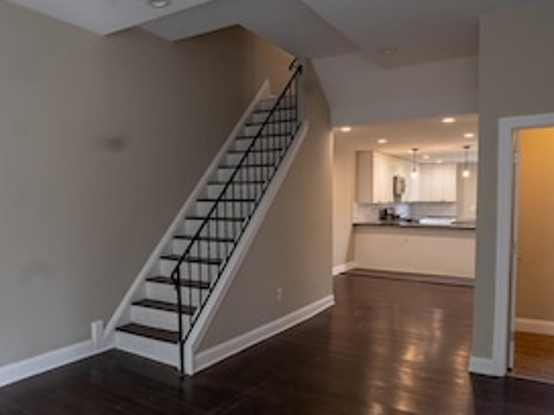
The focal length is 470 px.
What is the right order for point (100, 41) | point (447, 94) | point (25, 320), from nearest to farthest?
point (25, 320), point (100, 41), point (447, 94)

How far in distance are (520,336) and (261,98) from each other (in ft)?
13.9

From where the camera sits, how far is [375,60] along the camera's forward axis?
540 centimetres

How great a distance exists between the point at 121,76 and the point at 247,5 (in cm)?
135

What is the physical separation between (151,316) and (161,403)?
1.27m

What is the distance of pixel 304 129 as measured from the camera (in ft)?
18.5

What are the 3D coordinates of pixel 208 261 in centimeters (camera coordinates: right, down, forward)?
(-73, 55, 470)

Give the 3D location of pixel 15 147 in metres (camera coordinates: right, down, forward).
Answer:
(-2.06, -0.46, 3.42)

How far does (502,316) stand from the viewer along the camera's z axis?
4119mm

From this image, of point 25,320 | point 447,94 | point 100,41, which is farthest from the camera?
point 447,94

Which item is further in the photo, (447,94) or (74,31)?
(447,94)

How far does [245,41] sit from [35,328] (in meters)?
4.52

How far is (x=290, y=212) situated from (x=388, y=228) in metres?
4.29

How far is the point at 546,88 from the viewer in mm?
3983

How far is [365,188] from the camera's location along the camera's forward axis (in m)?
9.75

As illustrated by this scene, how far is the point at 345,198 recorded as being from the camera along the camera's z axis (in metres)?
9.41

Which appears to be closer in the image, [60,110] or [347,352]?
[60,110]

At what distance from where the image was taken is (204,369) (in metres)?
3.95

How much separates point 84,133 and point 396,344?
3.59 m

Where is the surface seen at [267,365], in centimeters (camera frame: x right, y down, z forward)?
(-12, 139, 412)

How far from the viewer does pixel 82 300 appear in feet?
13.2

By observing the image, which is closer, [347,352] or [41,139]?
[41,139]

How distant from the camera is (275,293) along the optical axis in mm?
5095
